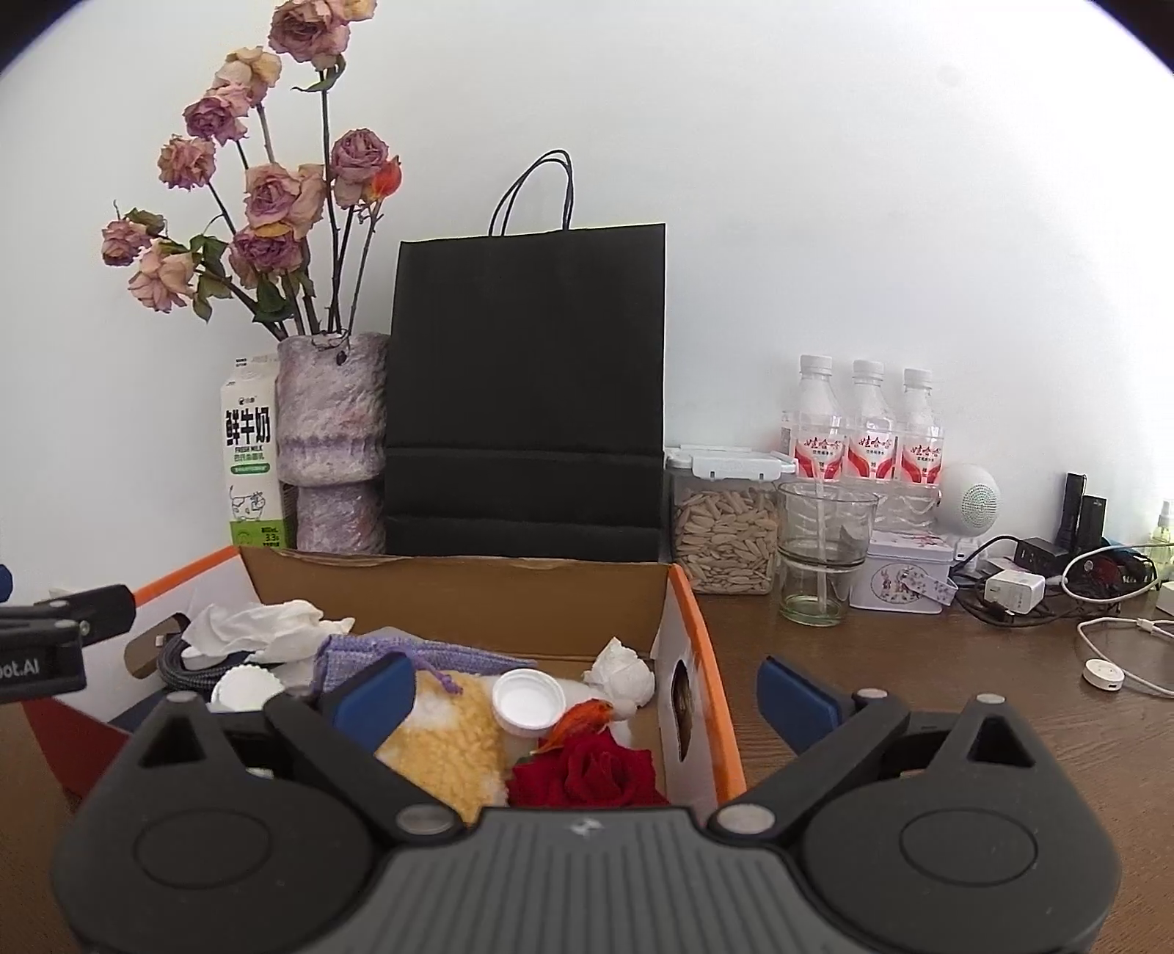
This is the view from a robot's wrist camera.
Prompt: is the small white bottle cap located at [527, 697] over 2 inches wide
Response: no

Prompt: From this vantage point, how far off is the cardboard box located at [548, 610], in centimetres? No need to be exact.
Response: 35 centimetres

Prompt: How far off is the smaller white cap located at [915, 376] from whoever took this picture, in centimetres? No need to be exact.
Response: 49 centimetres

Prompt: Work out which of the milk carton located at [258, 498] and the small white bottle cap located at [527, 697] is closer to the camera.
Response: the small white bottle cap

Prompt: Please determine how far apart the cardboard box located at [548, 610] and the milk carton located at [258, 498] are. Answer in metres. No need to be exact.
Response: 0.39 metres

